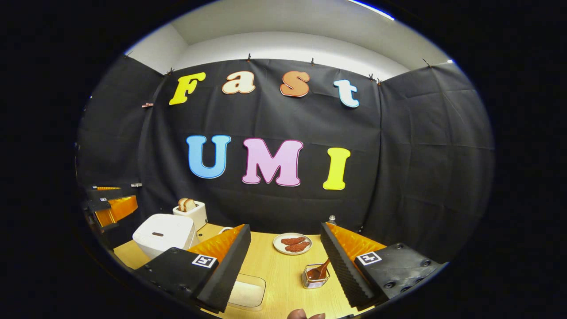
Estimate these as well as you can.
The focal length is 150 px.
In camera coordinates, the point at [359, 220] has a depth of 0.895 m.
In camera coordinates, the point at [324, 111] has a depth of 0.899 m.
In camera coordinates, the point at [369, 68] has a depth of 1.000 m.
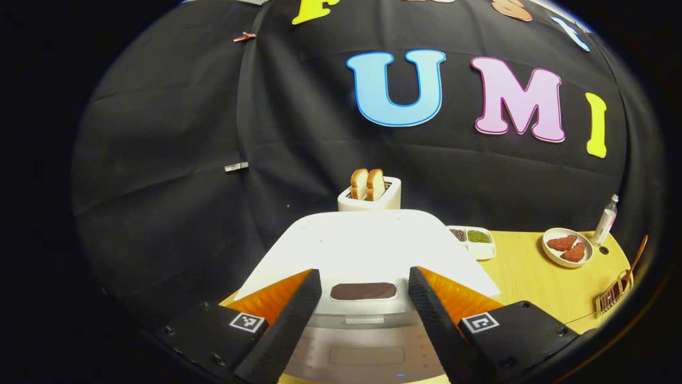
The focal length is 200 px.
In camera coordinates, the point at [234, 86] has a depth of 0.666 m.
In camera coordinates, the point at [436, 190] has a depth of 0.588 m.
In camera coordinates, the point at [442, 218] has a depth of 0.609 m.
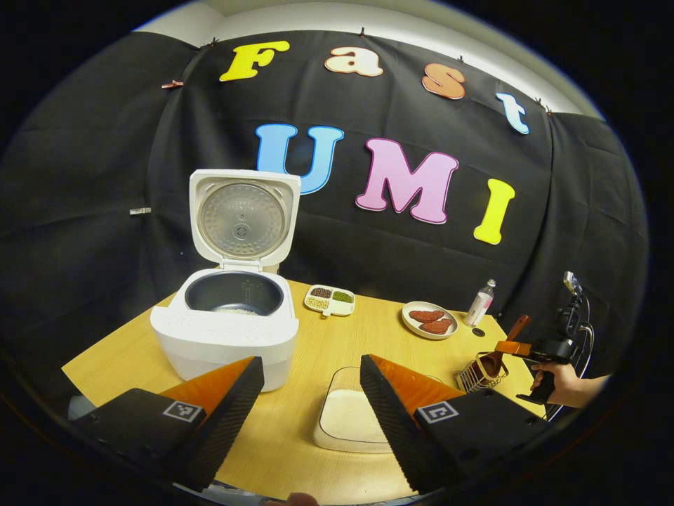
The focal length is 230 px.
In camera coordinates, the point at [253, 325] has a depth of 0.285 m.
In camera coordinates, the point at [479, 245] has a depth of 0.809 m.
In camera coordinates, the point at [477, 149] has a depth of 0.683 m.
